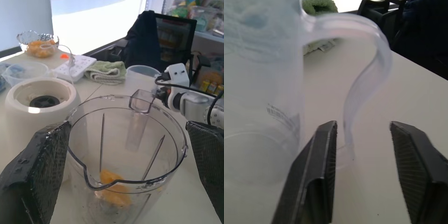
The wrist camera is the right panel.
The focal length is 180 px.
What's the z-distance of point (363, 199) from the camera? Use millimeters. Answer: Depth: 84 millimeters.
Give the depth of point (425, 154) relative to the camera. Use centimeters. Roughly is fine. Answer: I'd say 7 centimeters.
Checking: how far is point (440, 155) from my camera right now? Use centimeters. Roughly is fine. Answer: The camera is 7 centimeters from point (440, 155).
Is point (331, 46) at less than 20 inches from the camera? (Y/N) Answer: Y
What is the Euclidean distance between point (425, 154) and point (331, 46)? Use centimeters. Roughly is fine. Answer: roughly 21 centimeters
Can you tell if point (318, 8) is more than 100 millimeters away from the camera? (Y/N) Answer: Y
